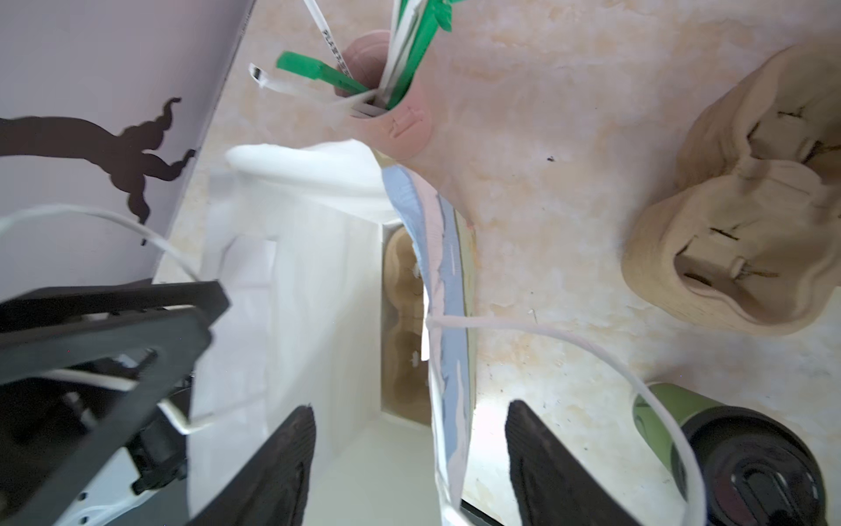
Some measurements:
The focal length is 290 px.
Counting the cup at (398, 132) and the lid at (749, 470), how many lie further left in the image than the lid at (749, 470): none or one? one
In a re-render with exponential distance fog, which would show stronger contrast, the cup at (398, 132) or the lid at (749, 470)? the lid
Counting pixel columns from the left edge, does the lid at (749, 470) sit in a higher-numbered column than the cup at (398, 132)? yes
